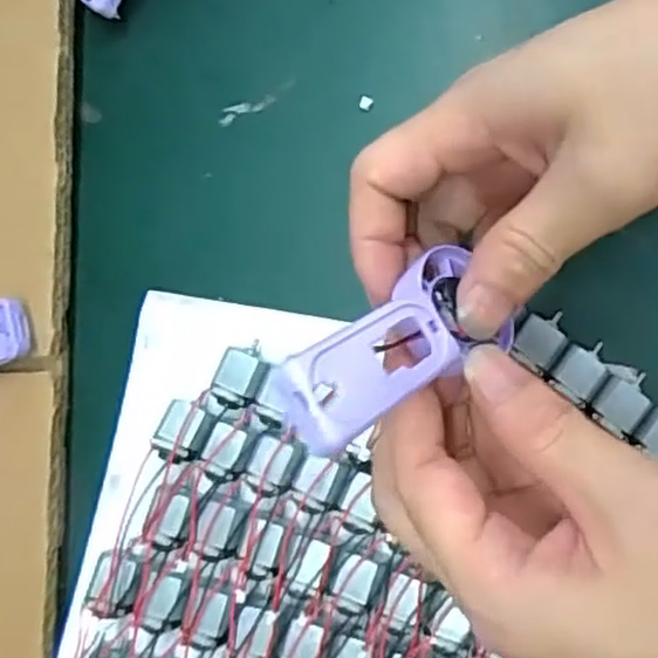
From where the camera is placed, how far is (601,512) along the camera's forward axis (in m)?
0.192

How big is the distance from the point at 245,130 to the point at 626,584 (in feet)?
0.798

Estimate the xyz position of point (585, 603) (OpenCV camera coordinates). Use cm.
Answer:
(6.5, 6.8, 18.9)

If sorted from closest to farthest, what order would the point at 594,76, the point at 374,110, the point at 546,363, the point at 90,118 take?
the point at 594,76
the point at 546,363
the point at 374,110
the point at 90,118

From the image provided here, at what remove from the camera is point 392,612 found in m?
0.299

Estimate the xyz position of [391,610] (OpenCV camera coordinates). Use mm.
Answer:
(26, 105, 299)

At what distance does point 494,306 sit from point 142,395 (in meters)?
0.178

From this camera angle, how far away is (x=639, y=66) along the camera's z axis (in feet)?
0.614

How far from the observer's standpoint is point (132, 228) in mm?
351

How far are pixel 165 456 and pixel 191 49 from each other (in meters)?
0.177

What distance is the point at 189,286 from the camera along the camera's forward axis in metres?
0.342

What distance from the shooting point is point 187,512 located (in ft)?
1.054

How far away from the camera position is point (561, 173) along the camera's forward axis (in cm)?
19.7

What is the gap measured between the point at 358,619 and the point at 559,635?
0.409 ft

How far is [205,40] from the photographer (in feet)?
1.117

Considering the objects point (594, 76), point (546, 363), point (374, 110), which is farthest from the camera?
point (374, 110)

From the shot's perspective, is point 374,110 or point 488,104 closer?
point 488,104

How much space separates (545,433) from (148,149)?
0.232 m

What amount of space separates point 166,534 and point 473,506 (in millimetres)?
158

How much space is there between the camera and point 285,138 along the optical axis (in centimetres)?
33.4

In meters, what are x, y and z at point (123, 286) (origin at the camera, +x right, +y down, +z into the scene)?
(-0.087, -0.020, 0.347)

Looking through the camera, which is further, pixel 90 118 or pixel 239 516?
pixel 90 118

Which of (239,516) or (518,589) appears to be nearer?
(518,589)
